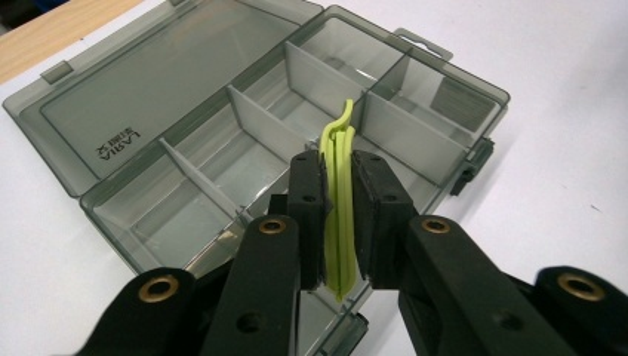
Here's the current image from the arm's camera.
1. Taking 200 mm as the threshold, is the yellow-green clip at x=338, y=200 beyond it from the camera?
no
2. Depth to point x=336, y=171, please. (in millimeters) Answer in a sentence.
It's 94 mm away.
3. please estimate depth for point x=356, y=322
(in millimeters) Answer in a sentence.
I'd say 134 mm.
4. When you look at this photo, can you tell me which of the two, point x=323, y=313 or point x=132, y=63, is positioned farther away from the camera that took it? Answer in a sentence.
I'd go with point x=132, y=63.
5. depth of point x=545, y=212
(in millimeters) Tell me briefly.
About 189 mm from the camera.
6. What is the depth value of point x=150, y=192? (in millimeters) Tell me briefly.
Depth: 197 mm.
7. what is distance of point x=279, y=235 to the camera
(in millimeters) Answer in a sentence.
Point x=279, y=235 sits about 69 mm away.
